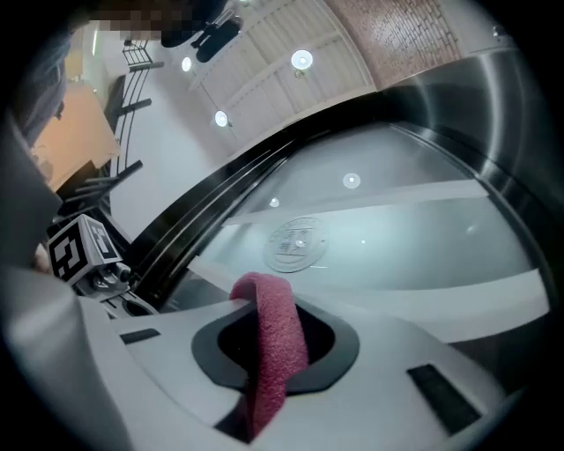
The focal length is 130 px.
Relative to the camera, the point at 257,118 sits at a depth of 367.1 centimeters.
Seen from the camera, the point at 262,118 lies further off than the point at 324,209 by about 338.1 centimeters.
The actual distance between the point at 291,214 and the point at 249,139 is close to 514.3 centimeters.
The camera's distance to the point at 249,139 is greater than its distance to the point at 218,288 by 404.1 centimeters.
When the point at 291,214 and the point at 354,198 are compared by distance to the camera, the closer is the point at 354,198.
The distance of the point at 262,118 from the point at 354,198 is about 488.3 centimeters.
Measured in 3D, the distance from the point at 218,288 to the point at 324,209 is 24.6 centimeters.
